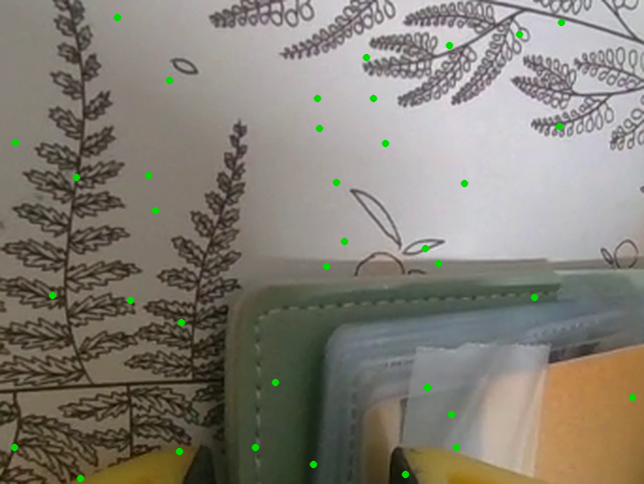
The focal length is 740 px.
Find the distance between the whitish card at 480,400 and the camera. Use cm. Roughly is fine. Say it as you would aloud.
eleven centimetres
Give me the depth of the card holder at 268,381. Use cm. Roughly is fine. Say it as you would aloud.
ten centimetres
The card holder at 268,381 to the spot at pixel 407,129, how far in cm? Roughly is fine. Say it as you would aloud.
four centimetres
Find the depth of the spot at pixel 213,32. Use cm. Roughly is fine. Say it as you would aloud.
nine centimetres
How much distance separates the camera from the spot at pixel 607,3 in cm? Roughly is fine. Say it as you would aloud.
twelve centimetres
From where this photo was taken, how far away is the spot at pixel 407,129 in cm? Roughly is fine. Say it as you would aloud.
ten centimetres
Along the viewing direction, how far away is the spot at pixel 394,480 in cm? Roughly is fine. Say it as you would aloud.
nine centimetres
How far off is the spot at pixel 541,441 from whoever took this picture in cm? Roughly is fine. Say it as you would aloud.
eleven centimetres
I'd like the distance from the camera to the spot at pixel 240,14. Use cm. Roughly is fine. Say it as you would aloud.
nine centimetres
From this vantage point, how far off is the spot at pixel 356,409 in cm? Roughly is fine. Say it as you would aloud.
ten centimetres
